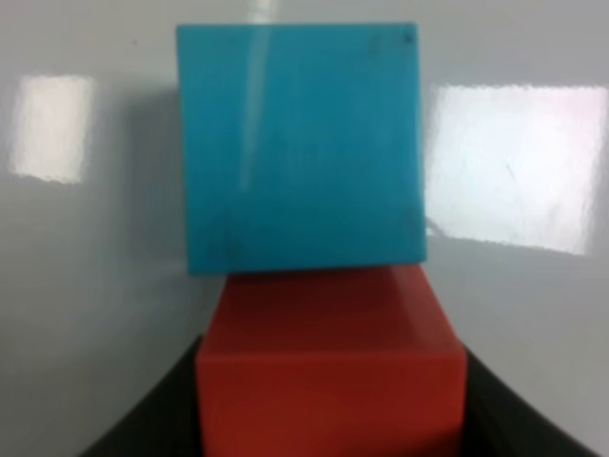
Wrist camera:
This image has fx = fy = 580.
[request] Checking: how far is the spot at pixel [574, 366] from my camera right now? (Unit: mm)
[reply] approximately 182 millimetres
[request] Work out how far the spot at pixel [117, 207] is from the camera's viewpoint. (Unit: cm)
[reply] approximately 17.6 centimetres
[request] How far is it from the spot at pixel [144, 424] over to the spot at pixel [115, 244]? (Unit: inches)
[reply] approximately 3.1 inches
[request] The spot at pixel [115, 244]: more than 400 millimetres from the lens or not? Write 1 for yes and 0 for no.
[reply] 0
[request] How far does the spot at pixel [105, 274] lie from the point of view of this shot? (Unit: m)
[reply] approximately 0.176 metres
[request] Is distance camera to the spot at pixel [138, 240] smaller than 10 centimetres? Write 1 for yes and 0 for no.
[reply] 0
